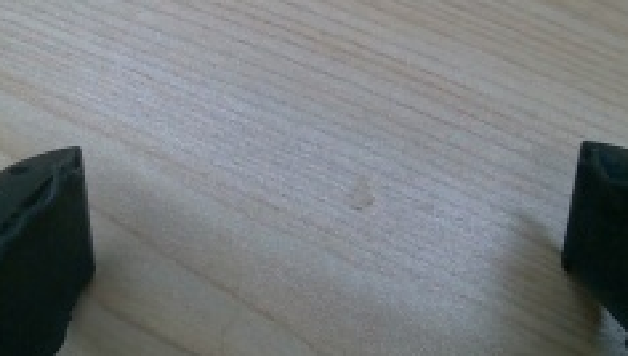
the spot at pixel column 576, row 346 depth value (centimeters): 10.0
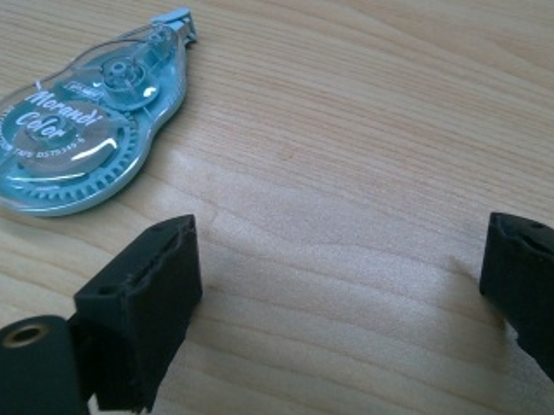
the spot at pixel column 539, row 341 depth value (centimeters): 6.7
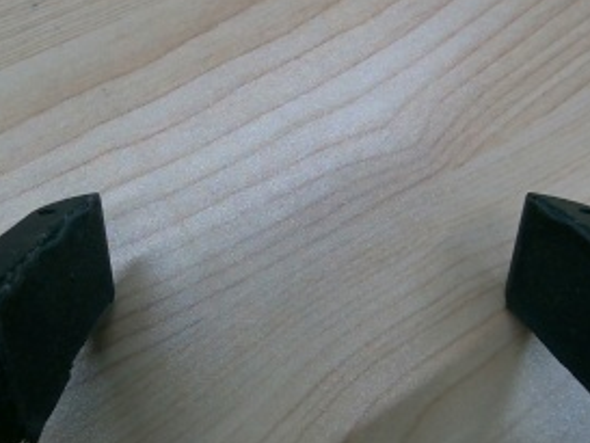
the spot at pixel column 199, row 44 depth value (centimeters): 12.8
